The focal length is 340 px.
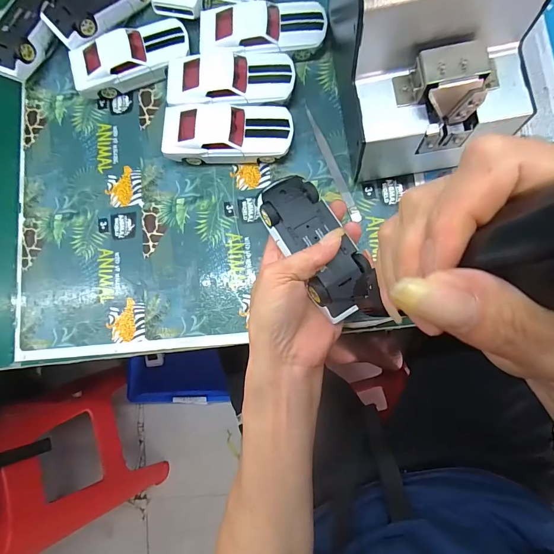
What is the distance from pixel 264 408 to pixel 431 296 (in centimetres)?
20.0

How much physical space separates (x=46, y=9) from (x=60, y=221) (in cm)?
22.3

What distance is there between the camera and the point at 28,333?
0.36m

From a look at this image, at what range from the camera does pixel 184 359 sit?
1.09 metres

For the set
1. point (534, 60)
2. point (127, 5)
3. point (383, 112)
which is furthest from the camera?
point (127, 5)

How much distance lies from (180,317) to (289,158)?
0.20m

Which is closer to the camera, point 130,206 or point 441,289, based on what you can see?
point 441,289

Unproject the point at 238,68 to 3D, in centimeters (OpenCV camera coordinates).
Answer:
(-3.9, -20.9, 34.4)

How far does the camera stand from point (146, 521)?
1.04 meters

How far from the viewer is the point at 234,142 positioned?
0.33m

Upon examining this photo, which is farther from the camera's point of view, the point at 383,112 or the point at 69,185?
the point at 69,185

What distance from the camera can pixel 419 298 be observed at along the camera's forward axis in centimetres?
9.9

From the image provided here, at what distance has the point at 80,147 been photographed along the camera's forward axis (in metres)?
0.38

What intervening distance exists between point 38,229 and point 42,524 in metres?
0.66

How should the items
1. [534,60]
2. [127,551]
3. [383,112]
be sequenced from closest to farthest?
[383,112] → [534,60] → [127,551]

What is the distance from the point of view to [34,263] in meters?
0.37

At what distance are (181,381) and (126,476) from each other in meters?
0.28

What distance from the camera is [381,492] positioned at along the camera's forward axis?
40.1 centimetres

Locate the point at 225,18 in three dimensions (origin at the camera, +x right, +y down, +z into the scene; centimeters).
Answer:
(-5.2, -26.3, 34.9)

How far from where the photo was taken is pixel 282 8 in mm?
349

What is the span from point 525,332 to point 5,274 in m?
0.46

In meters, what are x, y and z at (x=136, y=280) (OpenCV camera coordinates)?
(-0.146, 0.004, 0.357)

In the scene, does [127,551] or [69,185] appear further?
[127,551]
